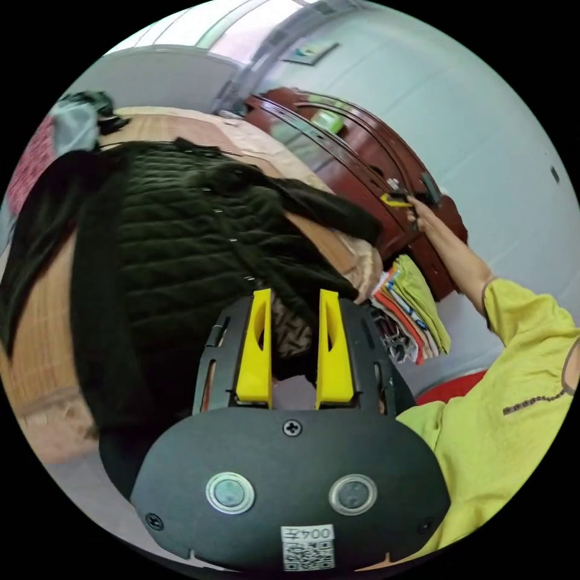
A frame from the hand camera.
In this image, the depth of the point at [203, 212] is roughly 10.3 inches.
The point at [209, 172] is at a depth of 12.9 inches.
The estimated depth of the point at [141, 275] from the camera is 6.3 inches.
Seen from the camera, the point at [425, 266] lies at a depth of 24.5 inches.
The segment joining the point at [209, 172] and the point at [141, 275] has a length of 12.9 inches.
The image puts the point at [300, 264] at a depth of 13.4 inches.
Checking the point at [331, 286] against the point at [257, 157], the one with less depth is the point at [331, 286].
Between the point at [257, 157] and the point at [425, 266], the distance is 36.7 inches.
